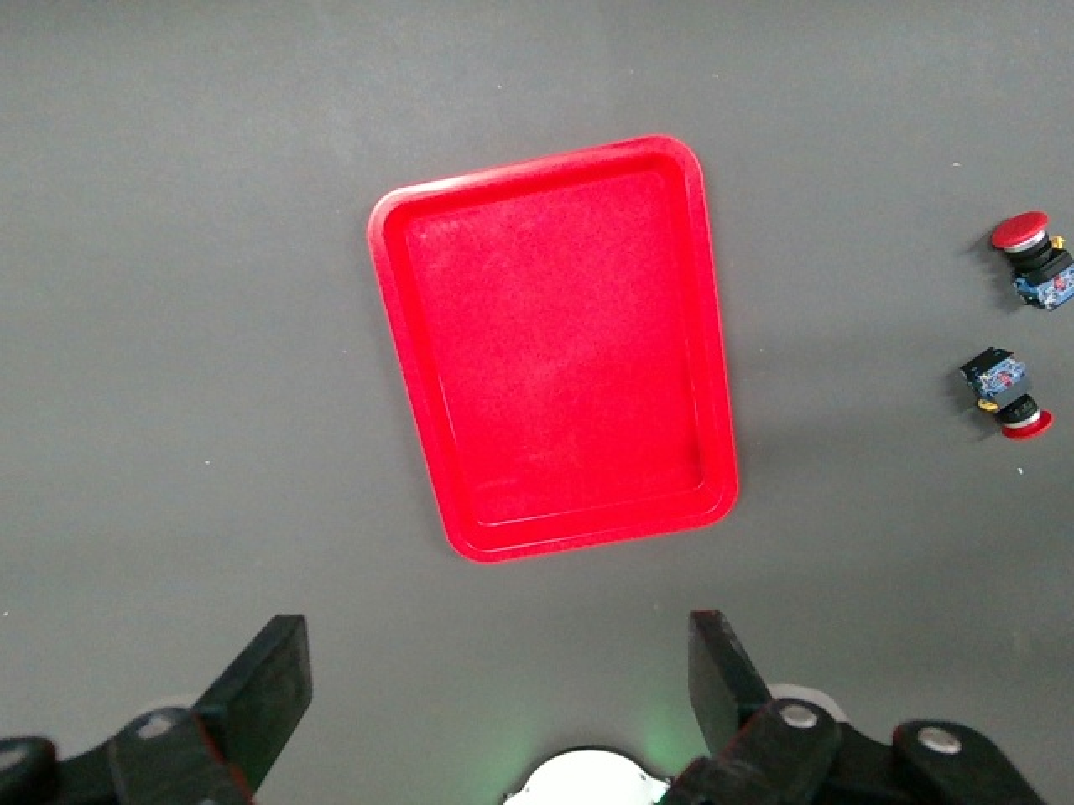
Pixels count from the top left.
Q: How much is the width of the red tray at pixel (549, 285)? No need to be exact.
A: 26cm
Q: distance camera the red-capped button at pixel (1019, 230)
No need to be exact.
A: 51cm
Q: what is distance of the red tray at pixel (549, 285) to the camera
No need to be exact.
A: 55cm
